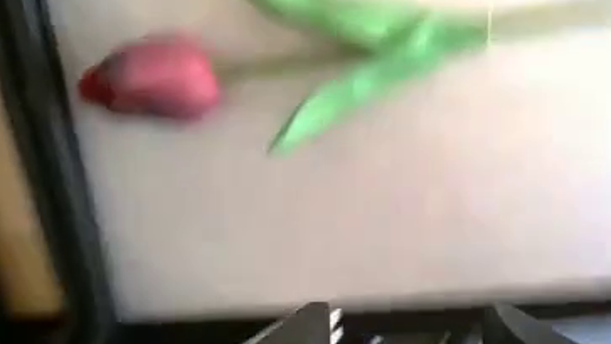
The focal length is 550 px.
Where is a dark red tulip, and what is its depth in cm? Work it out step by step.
Pixel: (157, 78)
Opposite edges: (79, 78), (219, 78)
Span in the image = 219 − 79 = 140 px
True span ≈ 5.1 cm
Distance = focal length × true span ÷ span in the image = 550 × 5.1 ÷ 140 = 20.0 cm
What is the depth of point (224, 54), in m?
0.23
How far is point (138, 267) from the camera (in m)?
0.27
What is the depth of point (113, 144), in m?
0.24
